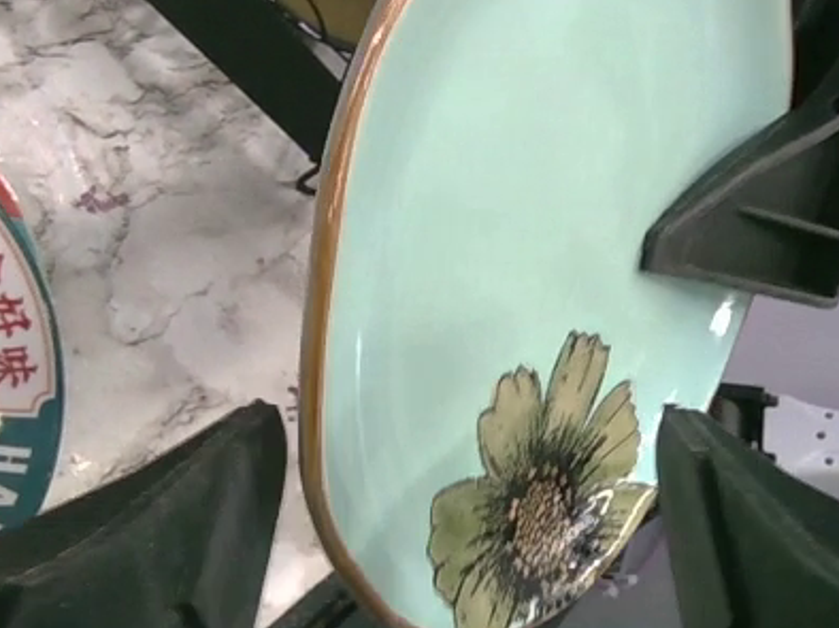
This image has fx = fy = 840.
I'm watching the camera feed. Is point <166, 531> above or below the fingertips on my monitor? below
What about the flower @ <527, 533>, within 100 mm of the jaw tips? yes
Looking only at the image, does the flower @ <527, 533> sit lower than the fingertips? yes
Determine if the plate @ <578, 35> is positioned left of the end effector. no
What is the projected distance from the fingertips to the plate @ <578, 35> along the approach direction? 0.079 m
